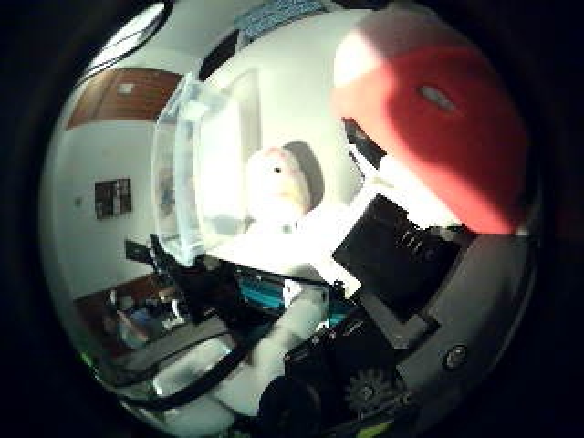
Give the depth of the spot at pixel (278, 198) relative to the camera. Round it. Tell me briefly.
20 centimetres.
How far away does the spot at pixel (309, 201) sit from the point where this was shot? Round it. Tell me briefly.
I'd estimate 23 centimetres.
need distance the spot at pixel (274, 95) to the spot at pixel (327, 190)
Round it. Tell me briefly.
They're about 28 centimetres apart.
